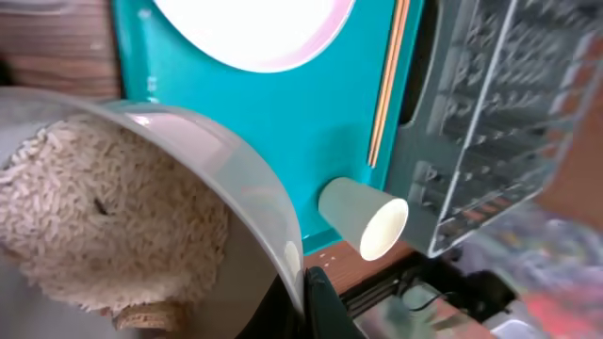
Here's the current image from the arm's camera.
| more distant: the spot at pixel (457, 216) or the spot at pixel (562, 156) | The spot at pixel (562, 156). |
| more distant: the spot at pixel (105, 311) or the spot at pixel (297, 196) | The spot at pixel (297, 196). |
| more distant: the spot at pixel (126, 317) or the spot at pixel (468, 56) | The spot at pixel (468, 56). |
| sensor-to-spot at pixel (344, 149) distance | 367 millimeters. |
| distance the spot at pixel (126, 317) to the spot at pixel (297, 196) | 242 millimeters. |
